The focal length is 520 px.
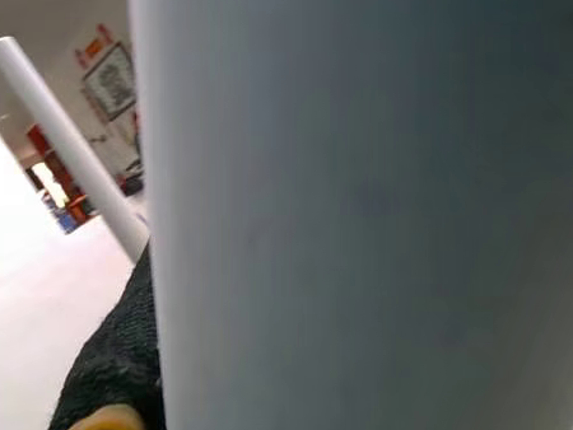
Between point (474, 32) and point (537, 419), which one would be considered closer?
point (474, 32)

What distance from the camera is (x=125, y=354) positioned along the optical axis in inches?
2.52

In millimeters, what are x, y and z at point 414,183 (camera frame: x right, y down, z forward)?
(11, -3, 46)

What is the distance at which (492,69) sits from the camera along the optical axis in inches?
1.64

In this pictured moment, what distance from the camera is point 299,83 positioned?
42mm

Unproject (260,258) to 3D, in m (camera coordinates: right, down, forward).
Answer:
(-0.003, 0.004, 0.050)

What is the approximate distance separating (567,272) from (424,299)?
0.014 m

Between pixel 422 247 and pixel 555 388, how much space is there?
0.081 feet

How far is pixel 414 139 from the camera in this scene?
44mm

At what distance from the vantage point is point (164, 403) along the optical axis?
0.212 ft

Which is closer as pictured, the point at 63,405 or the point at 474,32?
the point at 474,32

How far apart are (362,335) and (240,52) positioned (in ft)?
0.099

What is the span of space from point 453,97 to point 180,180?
2.6 cm

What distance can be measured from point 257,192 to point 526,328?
0.031 meters

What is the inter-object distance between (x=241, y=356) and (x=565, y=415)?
38 millimetres

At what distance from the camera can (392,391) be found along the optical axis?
57 mm

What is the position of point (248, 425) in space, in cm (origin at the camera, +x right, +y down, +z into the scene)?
(-0.5, 2.5, 6.2)

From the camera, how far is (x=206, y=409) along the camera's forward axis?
62mm

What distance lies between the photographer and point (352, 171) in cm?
4.5

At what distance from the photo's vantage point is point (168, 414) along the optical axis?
0.065 m

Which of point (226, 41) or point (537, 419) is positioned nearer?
point (226, 41)
